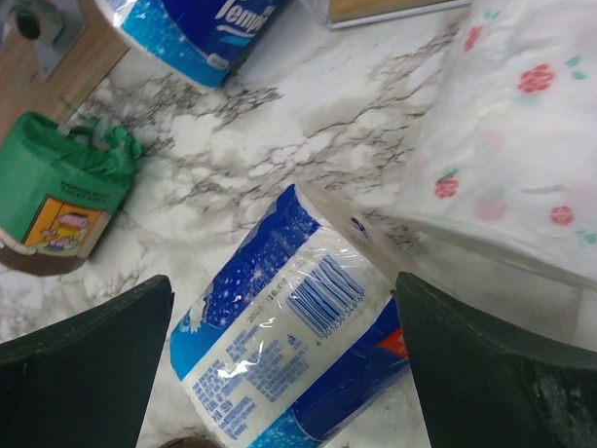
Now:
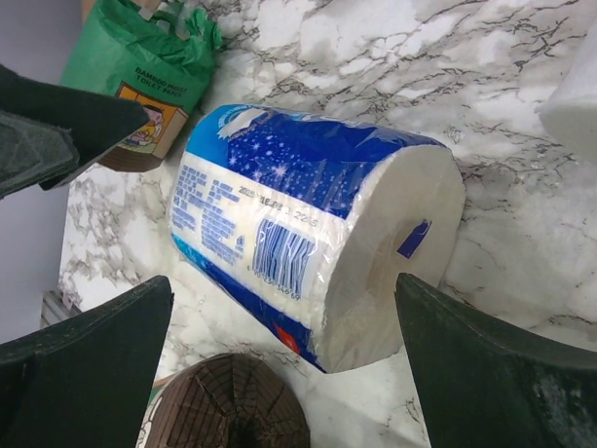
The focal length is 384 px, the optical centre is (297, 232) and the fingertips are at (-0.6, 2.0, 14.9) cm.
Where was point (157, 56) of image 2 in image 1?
[81, 169]
